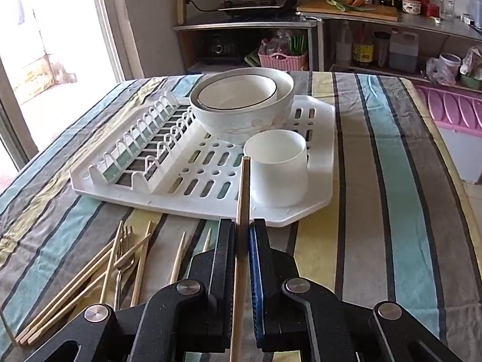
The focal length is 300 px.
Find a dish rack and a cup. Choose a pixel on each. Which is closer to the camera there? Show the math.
Dish rack: at (191, 166), depth ≈ 41.2 cm
Cup: at (290, 171), depth ≈ 29.6 cm
Depths: 29.6 < 41.2
Answer: cup
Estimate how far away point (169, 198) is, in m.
0.362
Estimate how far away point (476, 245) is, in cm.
23.7
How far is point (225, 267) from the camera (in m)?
0.088
